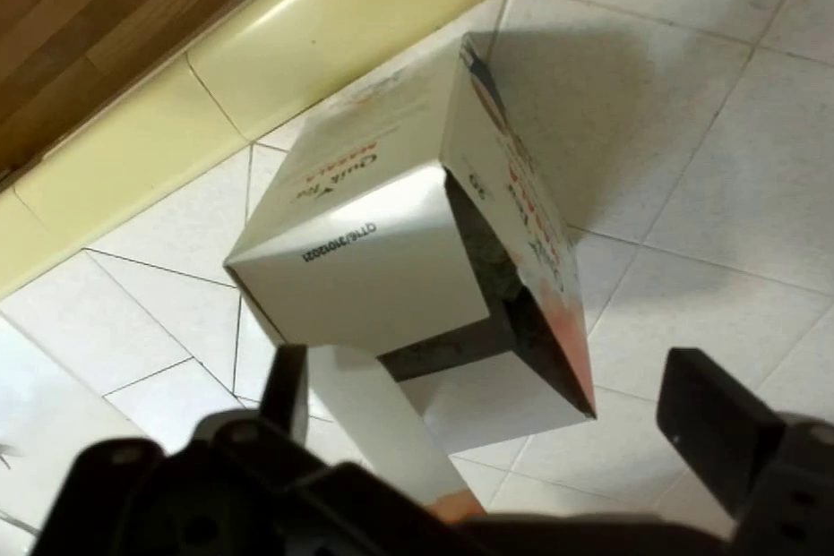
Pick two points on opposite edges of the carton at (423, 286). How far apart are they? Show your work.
Actual span ≈ 17.8 cm
Endpoints: (324, 112), (510, 438)
Span in pixels = √((510 - 324)² + (438 - 112)²) = 375 px
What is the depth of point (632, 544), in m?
0.091
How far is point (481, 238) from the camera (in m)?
0.222
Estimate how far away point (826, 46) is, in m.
0.278
